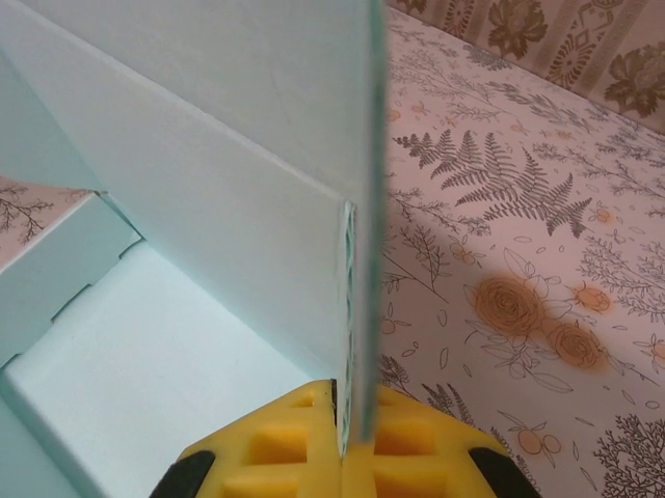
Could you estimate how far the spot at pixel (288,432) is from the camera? Approx. 7.0 cm
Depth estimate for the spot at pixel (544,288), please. Approx. 25.4 cm
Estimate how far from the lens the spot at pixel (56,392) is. Approx. 18.8 cm
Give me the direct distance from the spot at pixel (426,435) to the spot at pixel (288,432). Approx. 2.4 cm
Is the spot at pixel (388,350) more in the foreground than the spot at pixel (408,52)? Yes
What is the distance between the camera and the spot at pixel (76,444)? Approx. 17.7 cm
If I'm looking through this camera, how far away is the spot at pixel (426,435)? Approx. 6.9 cm
